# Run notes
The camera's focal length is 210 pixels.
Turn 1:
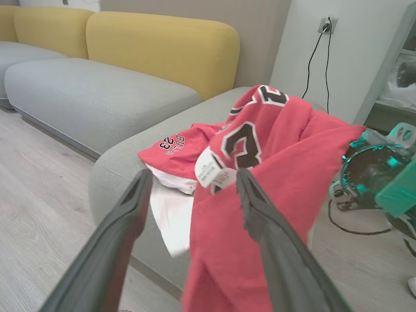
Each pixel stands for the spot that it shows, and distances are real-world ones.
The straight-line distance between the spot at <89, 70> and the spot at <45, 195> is 75.4 cm.
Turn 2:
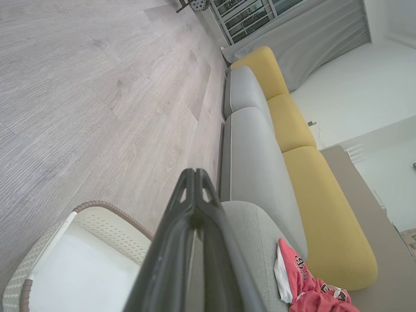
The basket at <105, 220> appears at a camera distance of 44.3 cm.
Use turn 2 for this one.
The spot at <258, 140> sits 142.6 cm from the camera.
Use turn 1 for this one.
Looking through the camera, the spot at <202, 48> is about 113.1 cm away.
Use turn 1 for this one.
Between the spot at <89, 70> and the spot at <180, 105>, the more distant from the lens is the spot at <89, 70>.
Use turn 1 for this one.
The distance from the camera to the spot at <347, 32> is 116.8 cm.
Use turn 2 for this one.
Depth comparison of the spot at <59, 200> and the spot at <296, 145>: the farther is the spot at <296, 145>.
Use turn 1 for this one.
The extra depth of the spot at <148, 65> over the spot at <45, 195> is 51.6 cm.
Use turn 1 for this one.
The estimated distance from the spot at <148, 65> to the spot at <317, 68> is 107.5 cm.
